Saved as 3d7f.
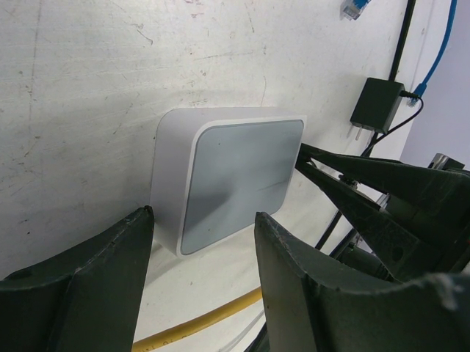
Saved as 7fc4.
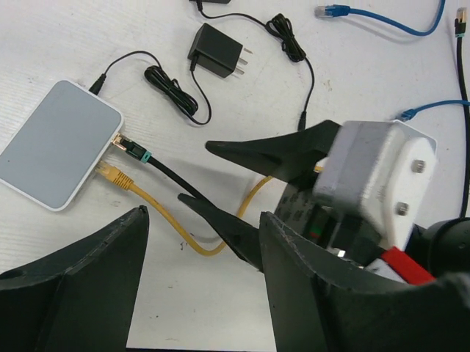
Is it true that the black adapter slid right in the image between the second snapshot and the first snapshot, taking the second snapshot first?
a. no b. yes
b
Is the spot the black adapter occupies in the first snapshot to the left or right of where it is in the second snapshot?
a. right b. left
a
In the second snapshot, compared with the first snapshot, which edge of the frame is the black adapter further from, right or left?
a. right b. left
a
